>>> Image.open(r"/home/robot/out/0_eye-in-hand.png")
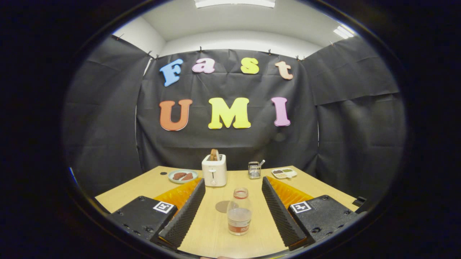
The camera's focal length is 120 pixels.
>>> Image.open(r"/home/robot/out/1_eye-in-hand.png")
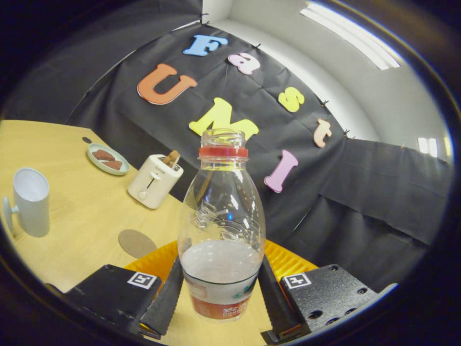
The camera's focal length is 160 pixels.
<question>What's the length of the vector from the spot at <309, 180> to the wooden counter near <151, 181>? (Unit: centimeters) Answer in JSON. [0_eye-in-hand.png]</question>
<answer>{"value_cm": 92}</answer>
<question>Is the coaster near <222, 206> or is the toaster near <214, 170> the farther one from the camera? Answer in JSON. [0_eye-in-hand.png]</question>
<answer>{"value": "toaster"}</answer>
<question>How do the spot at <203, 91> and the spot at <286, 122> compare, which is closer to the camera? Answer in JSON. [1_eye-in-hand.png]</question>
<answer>{"value": "spot at <203, 91>"}</answer>
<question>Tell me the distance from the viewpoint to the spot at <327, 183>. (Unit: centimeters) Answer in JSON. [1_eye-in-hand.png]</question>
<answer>{"value_cm": 106}</answer>
